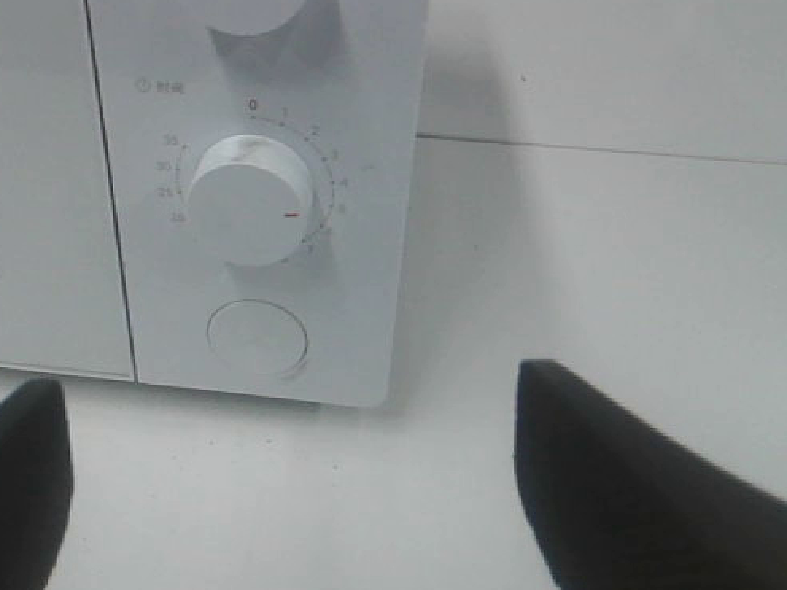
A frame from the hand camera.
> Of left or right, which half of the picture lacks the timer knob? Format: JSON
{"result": "right"}
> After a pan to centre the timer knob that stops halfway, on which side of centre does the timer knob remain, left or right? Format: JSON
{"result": "left"}
